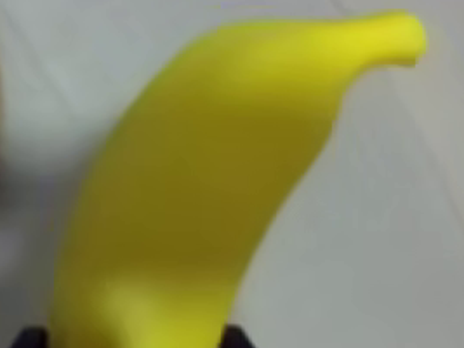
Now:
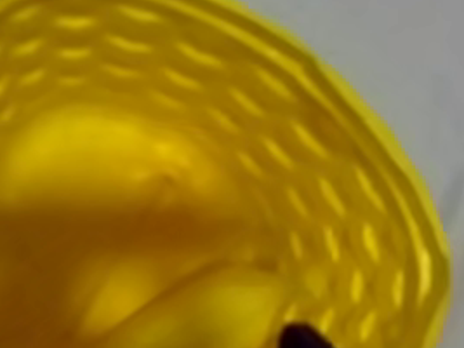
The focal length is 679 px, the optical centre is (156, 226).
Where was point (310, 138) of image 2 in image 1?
out of view
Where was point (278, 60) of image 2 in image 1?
out of view
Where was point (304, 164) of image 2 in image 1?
out of view
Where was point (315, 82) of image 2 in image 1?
out of view
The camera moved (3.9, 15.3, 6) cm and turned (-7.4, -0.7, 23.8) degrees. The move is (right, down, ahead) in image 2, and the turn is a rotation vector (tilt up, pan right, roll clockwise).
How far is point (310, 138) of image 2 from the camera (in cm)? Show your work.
Match in image 1: out of view, so can't triangulate
Estimated depth ≈ 23.8 cm
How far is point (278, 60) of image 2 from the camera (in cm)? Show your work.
Match in image 1: out of view, so can't triangulate
Estimated depth ≈ 21.1 cm
